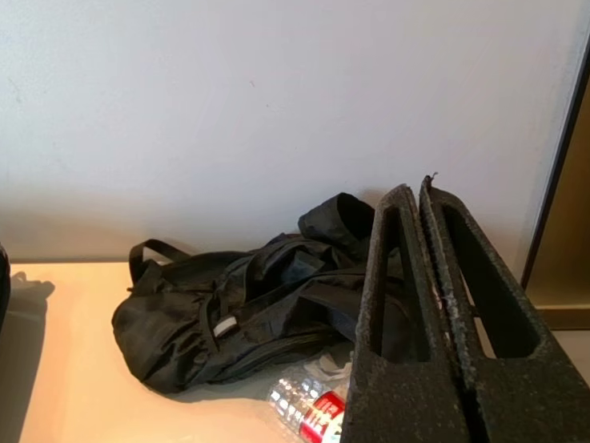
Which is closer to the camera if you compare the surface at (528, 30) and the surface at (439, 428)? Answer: the surface at (439, 428)
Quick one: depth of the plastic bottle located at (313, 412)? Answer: about 0.599 metres
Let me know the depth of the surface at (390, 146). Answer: about 0.662 metres
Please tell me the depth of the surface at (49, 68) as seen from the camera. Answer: about 0.640 metres
